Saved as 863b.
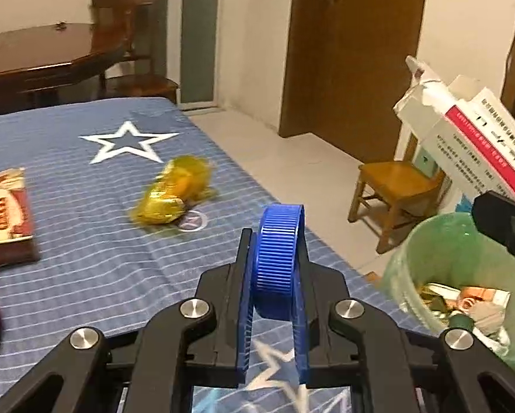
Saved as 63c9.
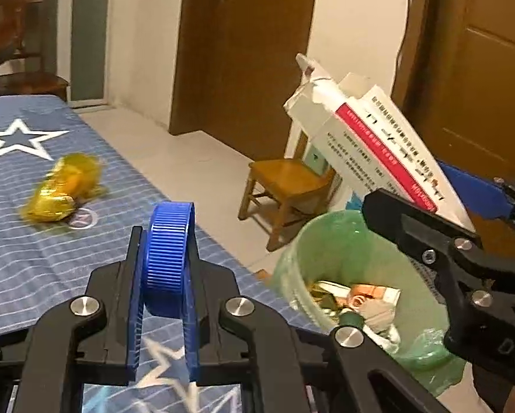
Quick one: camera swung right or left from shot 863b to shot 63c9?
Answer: right
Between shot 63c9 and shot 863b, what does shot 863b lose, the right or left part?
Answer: right
